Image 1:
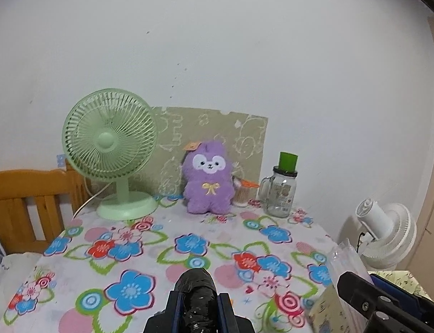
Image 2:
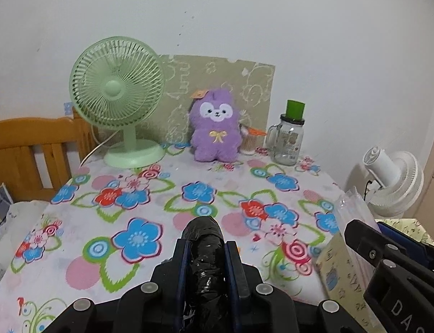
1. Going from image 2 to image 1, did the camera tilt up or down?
up
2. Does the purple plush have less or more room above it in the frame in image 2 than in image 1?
less
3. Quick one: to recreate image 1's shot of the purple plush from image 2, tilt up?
yes
